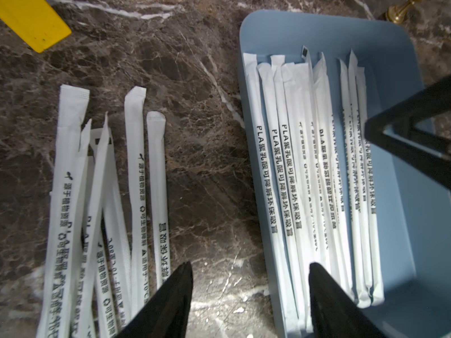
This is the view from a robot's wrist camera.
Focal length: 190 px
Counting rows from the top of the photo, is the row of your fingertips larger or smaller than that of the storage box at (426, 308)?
The row number is smaller for the fingertips.
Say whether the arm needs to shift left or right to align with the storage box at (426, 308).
Confirmed: right.
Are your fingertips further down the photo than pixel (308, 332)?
No.
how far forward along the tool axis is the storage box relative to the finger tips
4.1 centimeters or so.
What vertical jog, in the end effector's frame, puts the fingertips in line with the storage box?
10.9 centimeters down in the tool frame.
